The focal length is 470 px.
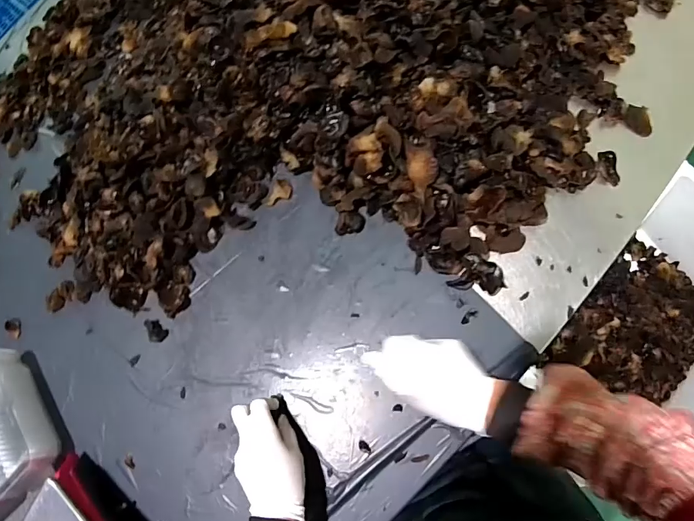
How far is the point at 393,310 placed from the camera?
1.748 ft

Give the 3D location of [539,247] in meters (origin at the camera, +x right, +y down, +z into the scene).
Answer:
(0.230, -0.020, 0.536)

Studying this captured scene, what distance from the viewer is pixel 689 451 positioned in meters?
0.272

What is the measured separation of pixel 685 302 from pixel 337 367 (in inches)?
34.05

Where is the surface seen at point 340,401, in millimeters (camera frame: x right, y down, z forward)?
(-9, 153, 499)

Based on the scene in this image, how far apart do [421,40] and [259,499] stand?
569 millimetres

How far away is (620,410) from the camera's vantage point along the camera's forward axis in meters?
0.354

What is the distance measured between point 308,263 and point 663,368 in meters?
0.786

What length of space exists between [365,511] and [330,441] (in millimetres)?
91

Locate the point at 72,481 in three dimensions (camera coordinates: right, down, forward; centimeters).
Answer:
(-34.6, 25.1, 45.8)

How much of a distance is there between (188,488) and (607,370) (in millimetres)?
816

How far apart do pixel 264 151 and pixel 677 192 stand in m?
0.810

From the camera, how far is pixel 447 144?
522 mm

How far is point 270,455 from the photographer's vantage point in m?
0.438

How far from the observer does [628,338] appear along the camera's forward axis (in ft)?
2.820

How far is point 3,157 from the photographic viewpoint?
0.679m

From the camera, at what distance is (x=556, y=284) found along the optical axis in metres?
0.523

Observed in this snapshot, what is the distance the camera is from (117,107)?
525mm
